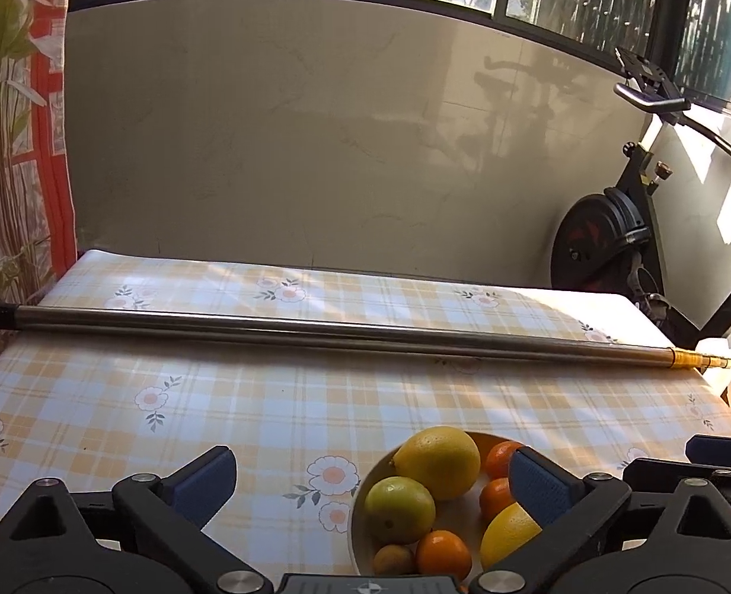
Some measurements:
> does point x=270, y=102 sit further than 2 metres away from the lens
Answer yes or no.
No.
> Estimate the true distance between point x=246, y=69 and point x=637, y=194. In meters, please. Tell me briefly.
Between point x=246, y=69 and point x=637, y=194, the distance is 1.31 metres.
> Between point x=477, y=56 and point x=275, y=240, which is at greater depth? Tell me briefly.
Of point x=477, y=56 and point x=275, y=240, the camera is farther from point x=275, y=240.
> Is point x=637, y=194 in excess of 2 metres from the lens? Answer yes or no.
No.
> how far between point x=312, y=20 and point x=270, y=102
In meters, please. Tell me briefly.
In the real scene, point x=312, y=20 and point x=270, y=102 are separated by 0.32 metres, point to point.
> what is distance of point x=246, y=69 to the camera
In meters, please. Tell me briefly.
The distance between the lens and point x=246, y=69 is 1.32 metres.
